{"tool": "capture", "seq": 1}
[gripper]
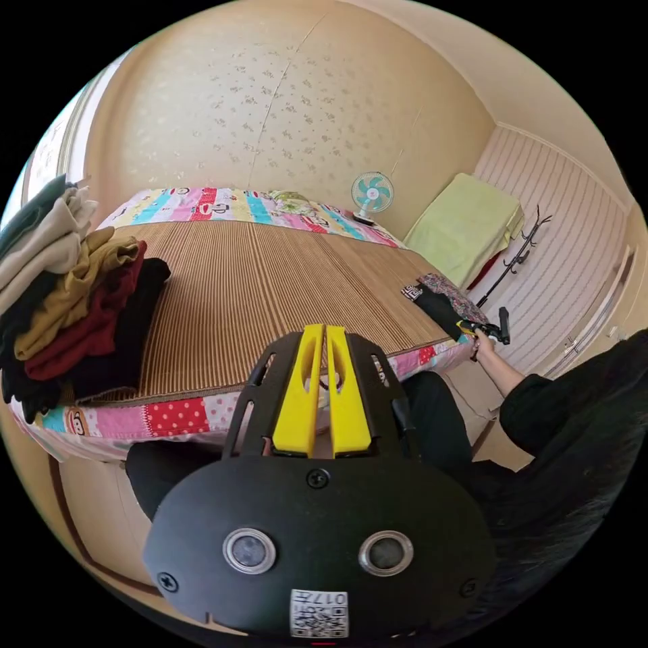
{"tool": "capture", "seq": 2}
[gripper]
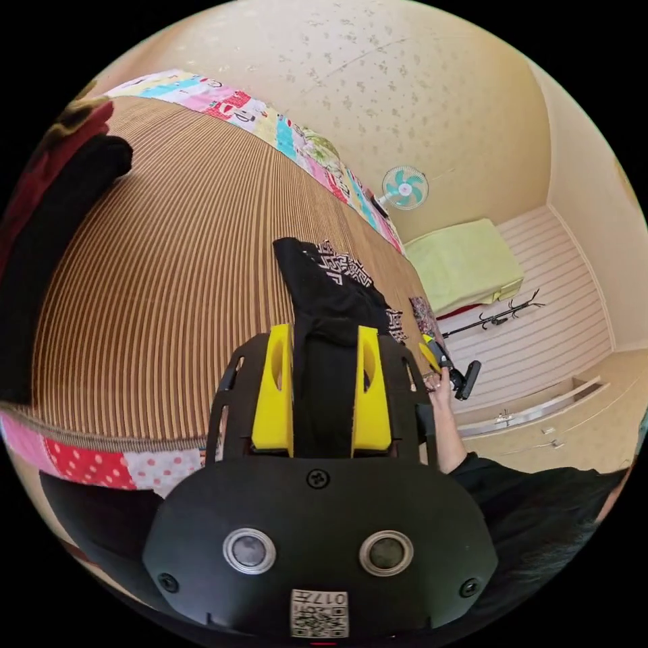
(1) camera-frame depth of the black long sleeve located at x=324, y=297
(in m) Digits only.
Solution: 0.373
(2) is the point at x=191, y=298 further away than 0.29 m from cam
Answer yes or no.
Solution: No
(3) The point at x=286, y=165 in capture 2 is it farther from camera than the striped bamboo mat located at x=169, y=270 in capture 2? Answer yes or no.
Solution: Yes
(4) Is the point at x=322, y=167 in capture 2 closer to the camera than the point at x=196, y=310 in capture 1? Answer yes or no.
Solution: No
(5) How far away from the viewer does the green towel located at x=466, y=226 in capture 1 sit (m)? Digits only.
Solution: 1.702
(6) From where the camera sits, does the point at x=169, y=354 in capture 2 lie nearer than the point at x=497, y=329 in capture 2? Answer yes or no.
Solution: Yes
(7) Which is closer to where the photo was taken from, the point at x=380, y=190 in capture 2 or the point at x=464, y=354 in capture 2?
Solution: point at x=380, y=190 in capture 2
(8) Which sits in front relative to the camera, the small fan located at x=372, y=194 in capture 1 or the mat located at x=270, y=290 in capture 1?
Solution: mat
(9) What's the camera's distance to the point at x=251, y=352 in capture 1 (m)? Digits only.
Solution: 0.421
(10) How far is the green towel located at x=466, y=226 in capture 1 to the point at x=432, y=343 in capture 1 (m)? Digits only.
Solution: 2.051
